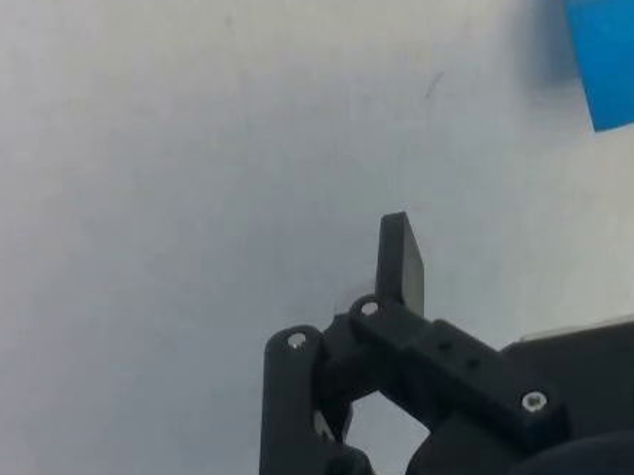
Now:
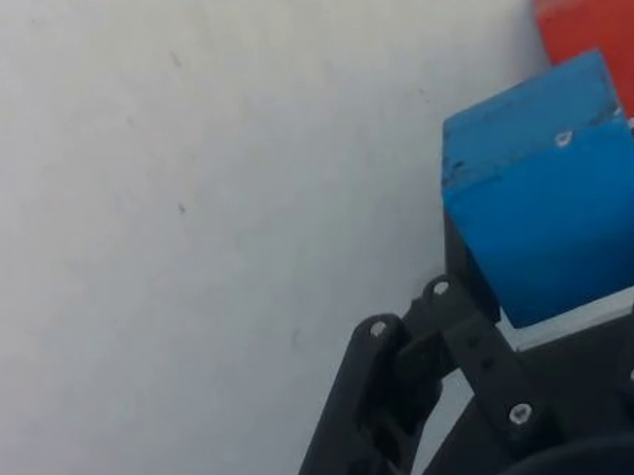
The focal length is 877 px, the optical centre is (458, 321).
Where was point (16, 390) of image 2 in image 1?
[46, 62]
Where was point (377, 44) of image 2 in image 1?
out of view
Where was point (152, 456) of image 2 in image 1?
[194, 198]
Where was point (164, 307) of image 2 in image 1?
[293, 6]
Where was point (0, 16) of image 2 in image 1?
out of view
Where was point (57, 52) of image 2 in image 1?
out of view
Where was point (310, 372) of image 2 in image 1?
[435, 144]
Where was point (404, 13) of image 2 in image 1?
out of view
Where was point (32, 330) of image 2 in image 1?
out of view
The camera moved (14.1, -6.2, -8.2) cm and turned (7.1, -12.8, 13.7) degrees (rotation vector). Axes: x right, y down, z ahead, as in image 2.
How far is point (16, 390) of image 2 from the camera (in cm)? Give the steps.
Match in image 1: (46, 62)
Lens distortion: small
Without the rotation = (46, 62) rotated by (-7.1, 12.8, -13.7) degrees = (239, 263)
Shift in x = 239 - 16 = 223 px
Pixels from centre = 239 - 458 = -219 px
Depth = (focal length * move right - pixels from centre * move ahead) / shift = (877 * 14.1 - (-219) * (-8.2)) / 223 = (12365.7 - 1795.8) / 223 = 10569.9 / 223 = 47.4 cm
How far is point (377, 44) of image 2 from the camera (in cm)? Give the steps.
Match in image 1: out of view, so can't triangulate
Depth by eye: about 36.7 cm
